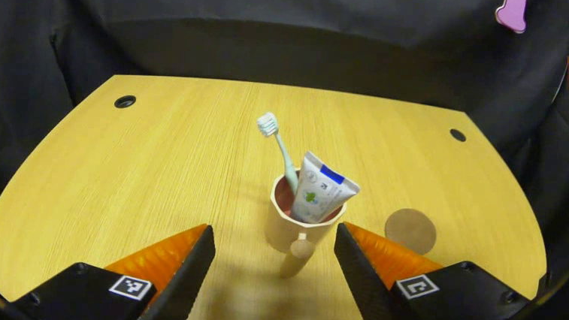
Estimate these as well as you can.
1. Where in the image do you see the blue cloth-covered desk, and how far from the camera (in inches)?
Not in the image
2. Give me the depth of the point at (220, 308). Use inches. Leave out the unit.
7.8
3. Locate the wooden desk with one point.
(160, 159)
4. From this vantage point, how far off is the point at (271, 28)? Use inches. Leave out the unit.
17.0
